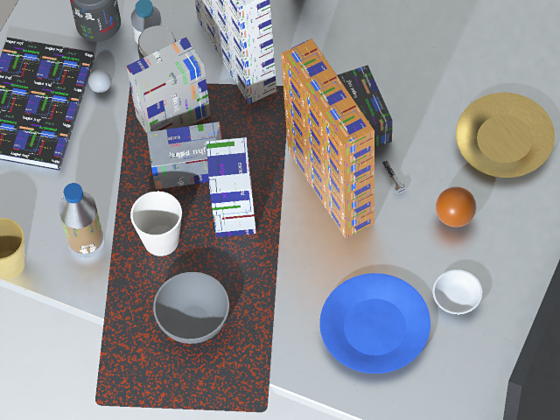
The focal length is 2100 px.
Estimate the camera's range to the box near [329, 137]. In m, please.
3.25

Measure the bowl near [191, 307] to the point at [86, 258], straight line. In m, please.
0.20

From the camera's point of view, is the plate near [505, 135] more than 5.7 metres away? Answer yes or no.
No.

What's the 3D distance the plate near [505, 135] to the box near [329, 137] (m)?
0.42

